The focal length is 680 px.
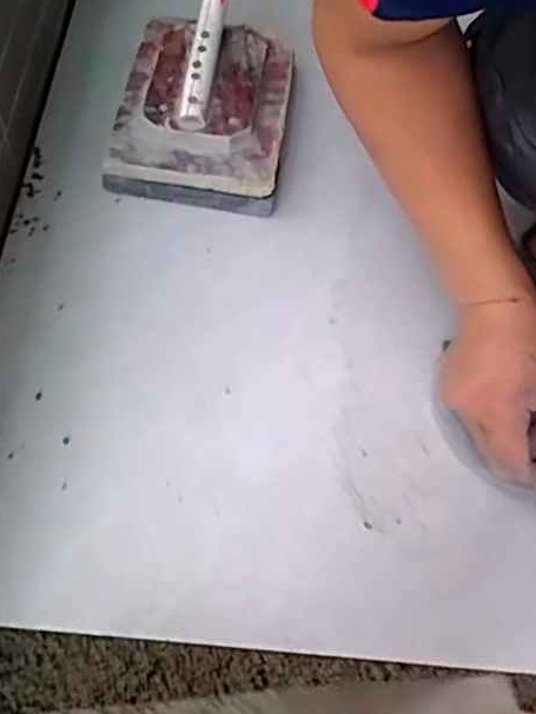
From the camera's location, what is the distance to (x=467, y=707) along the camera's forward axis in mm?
399

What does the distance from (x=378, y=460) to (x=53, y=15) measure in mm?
552

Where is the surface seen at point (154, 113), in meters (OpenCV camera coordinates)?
(-0.103, -0.222, 0.602)

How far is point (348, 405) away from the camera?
0.55 metres

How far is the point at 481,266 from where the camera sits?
1.581 ft

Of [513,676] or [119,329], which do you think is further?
[119,329]

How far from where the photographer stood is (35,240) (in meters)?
0.58

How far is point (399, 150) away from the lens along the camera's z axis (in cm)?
46.0

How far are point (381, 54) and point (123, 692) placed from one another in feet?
1.40

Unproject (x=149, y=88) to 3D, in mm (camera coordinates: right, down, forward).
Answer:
(-112, -252, 618)

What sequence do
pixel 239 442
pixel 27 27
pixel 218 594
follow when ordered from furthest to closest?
pixel 27 27
pixel 239 442
pixel 218 594

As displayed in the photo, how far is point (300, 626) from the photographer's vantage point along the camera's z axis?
471 millimetres

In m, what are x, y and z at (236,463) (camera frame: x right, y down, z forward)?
(-0.025, 0.078, 0.515)

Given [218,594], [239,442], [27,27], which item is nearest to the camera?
[218,594]

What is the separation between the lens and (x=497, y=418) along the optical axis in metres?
0.46

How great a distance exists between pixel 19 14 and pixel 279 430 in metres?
0.43

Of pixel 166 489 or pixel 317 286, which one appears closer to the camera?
pixel 166 489

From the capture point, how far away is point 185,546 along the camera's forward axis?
48.3 cm

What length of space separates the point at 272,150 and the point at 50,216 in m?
0.21

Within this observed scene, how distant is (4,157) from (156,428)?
0.27m

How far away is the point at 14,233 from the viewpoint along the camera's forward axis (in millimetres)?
583

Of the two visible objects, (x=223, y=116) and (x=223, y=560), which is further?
(x=223, y=116)

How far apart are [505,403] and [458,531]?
11.2 centimetres
